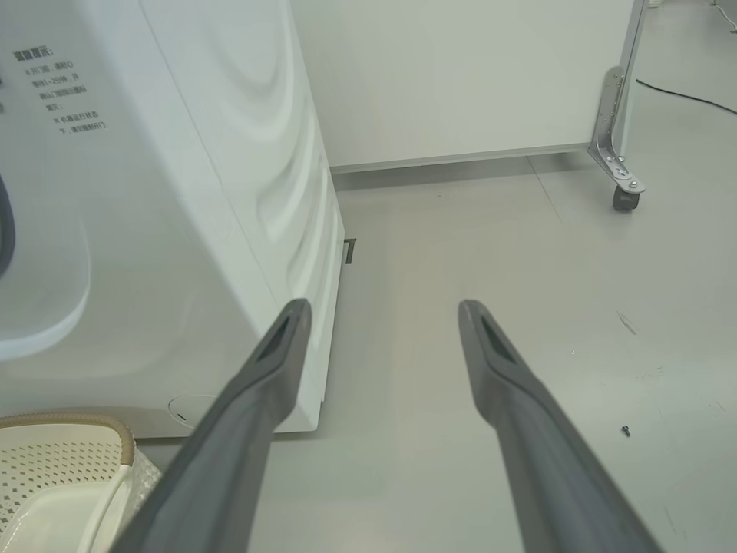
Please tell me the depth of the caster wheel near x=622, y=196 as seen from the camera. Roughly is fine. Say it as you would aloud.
seventy-six centimetres

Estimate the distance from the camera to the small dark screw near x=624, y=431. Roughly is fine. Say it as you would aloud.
forty-six centimetres

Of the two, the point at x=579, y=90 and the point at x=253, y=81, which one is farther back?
the point at x=579, y=90

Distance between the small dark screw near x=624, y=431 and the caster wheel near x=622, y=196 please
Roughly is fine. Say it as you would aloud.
fifty-one centimetres

